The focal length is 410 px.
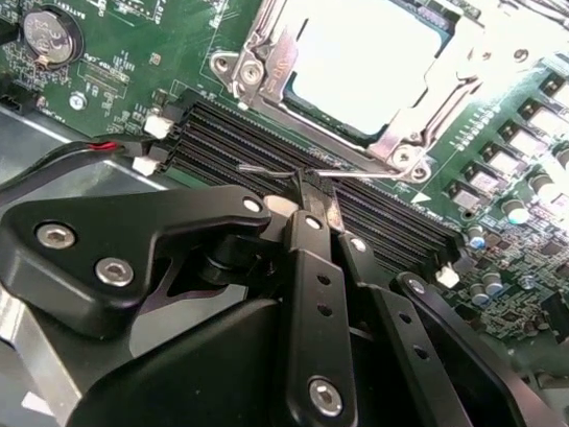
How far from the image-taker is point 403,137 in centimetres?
16.5

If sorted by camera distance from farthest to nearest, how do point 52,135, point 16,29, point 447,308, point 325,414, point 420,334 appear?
point 52,135 > point 16,29 > point 447,308 > point 420,334 > point 325,414

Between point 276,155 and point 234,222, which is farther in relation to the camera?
point 276,155

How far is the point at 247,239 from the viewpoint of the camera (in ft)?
0.363

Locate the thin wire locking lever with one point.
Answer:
[263, 170]

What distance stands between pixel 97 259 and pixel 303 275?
43 millimetres

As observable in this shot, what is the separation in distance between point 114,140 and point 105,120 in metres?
0.025

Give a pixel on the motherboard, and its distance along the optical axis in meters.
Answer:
(138, 49), 0.166 meters

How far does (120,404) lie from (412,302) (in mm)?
83

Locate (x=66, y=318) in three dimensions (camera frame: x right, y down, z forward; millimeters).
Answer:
(-37, 18, 68)

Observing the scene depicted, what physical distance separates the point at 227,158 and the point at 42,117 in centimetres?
9.0

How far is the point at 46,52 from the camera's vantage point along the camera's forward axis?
0.166 metres

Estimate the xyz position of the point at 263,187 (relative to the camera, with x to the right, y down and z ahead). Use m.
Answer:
(-0.010, -0.012, 0.191)

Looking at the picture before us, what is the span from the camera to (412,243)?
19.9 cm

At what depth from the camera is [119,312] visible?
6.8 cm

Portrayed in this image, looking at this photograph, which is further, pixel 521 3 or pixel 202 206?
pixel 521 3

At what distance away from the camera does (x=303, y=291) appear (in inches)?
3.41

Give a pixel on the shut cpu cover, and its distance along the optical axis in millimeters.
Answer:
[260, 53], 155 millimeters

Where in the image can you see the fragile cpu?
[368, 53]

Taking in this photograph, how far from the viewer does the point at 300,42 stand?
149 millimetres

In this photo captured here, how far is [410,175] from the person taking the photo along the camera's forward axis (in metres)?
0.180
